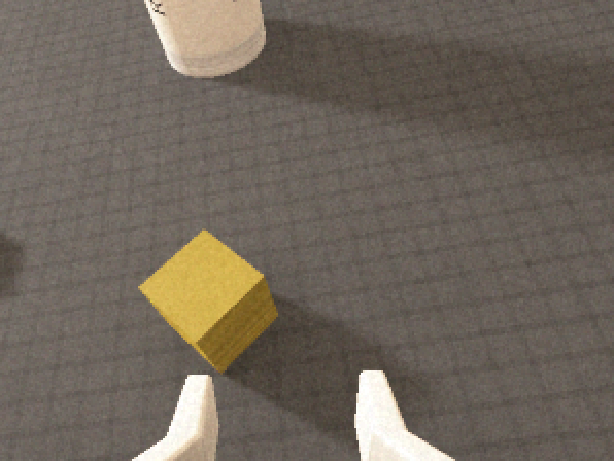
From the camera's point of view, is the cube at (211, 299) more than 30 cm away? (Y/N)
N
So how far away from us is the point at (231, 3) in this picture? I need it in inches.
It's about 10.3 in away.
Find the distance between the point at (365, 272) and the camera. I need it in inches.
7.9 in from the camera.
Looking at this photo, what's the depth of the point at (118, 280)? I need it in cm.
21.1 cm.
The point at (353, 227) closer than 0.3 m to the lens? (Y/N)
Y
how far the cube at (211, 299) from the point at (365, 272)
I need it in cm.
Roughly 7.0 cm in a straight line.
